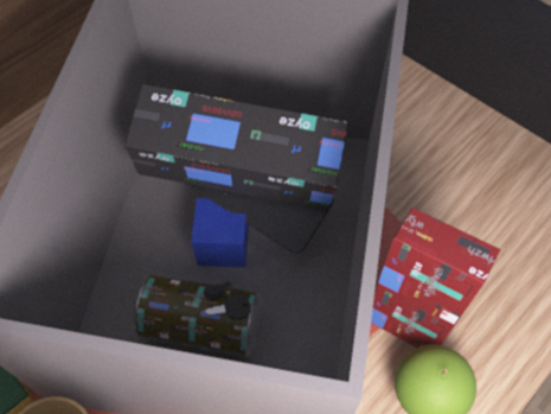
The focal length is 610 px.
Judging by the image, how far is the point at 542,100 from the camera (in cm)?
75.2

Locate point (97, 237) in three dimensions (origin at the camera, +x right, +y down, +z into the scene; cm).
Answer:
(-19.7, 3.4, 66.7)

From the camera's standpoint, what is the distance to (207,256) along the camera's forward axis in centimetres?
67.1

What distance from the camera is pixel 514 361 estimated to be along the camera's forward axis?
2.083 ft

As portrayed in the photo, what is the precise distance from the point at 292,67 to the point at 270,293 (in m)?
0.26

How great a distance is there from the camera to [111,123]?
0.66 meters

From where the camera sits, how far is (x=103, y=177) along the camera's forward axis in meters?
0.66

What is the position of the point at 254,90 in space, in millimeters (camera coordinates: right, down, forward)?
(-26, -140, 746)

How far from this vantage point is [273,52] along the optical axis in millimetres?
689

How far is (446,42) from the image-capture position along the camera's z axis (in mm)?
801

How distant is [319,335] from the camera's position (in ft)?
2.12

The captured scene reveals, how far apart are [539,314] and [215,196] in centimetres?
37.6

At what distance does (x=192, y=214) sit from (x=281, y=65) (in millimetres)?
201

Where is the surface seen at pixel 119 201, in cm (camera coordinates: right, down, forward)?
(-18.5, -0.7, 71.7)

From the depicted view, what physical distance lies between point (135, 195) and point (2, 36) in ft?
0.91

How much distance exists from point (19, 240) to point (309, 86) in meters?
0.38

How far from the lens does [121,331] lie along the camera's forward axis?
64.9 cm
